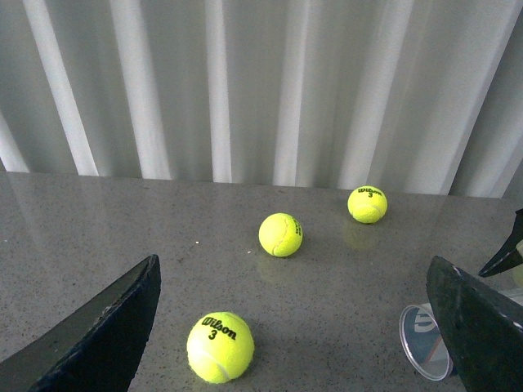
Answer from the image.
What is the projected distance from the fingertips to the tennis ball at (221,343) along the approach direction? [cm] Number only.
12.4
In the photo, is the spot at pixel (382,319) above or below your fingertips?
below
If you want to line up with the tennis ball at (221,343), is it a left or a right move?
left
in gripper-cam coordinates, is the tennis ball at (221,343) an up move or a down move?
down
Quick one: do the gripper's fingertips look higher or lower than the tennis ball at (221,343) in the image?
higher
